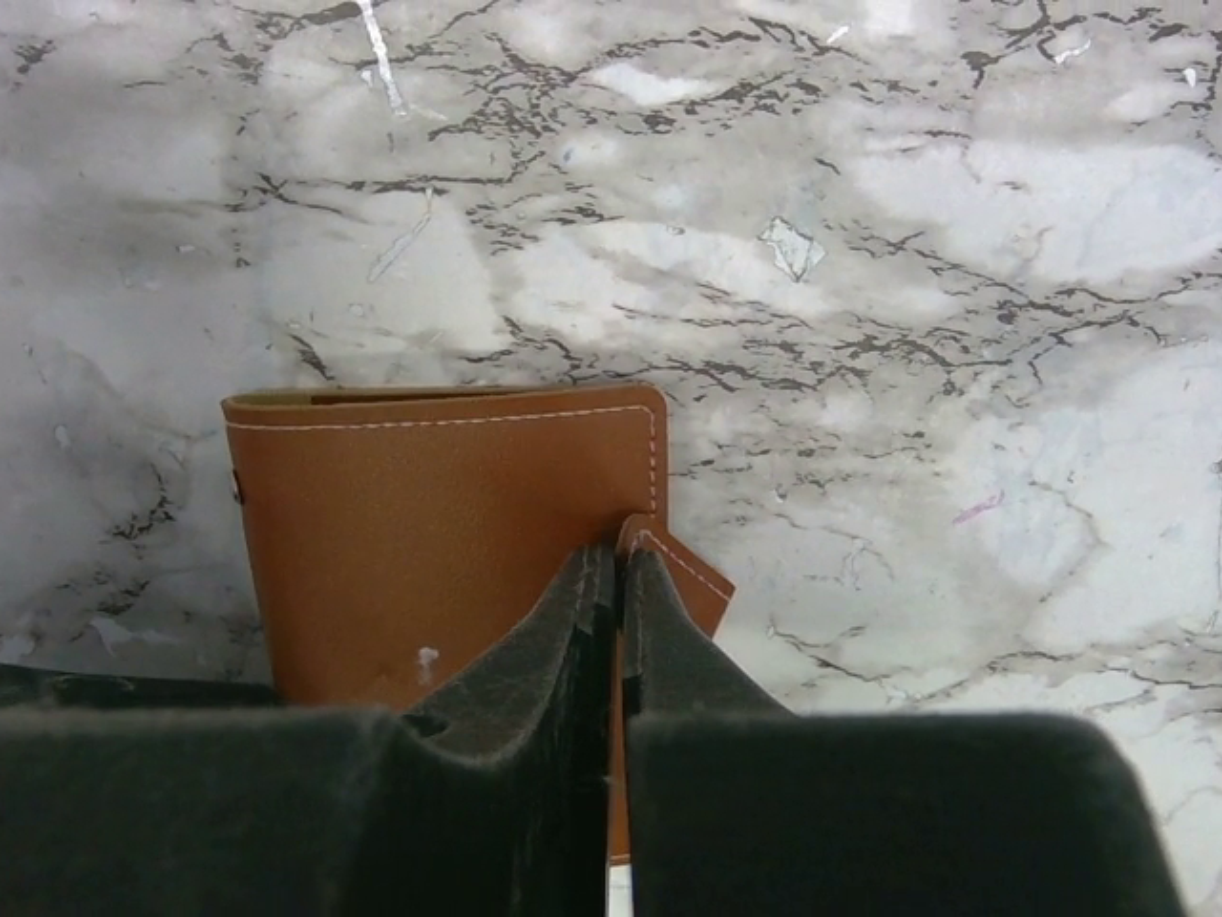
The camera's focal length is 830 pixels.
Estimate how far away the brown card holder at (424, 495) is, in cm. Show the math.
Actual span ≈ 8.0 cm
Edge pixels: (250, 564), (668, 490)
Span in pixels = sqrt((668 - 250)^2 + (564 - 490)^2) = 424 px
Depth = focal length * actual span / span in pixels = 830 * 8.0 / 424 = 15.7 cm
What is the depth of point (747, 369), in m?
0.16
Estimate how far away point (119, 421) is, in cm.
15.7
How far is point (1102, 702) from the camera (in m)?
0.18
